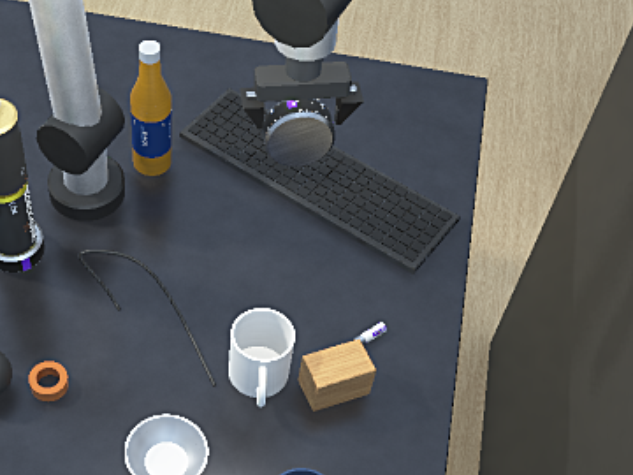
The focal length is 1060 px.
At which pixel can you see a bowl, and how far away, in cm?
(166, 453), 132.9 cm

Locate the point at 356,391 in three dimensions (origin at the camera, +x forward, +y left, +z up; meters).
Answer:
(1.401, -0.052, -0.203)

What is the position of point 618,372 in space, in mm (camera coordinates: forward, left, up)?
(1393, -380, -172)

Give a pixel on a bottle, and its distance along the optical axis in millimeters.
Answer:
(150, 113), 1524 millimeters

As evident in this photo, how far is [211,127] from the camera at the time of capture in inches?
66.15

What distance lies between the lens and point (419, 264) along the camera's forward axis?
155.7cm

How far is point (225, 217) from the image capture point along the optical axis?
159.0 centimetres

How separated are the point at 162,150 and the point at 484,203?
50.32 inches

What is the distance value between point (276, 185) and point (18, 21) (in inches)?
22.82

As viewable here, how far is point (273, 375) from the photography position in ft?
4.476

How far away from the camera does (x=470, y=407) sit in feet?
7.617

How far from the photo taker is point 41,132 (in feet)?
4.754

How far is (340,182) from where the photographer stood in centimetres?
163.5

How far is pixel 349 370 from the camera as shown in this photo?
1.370 meters
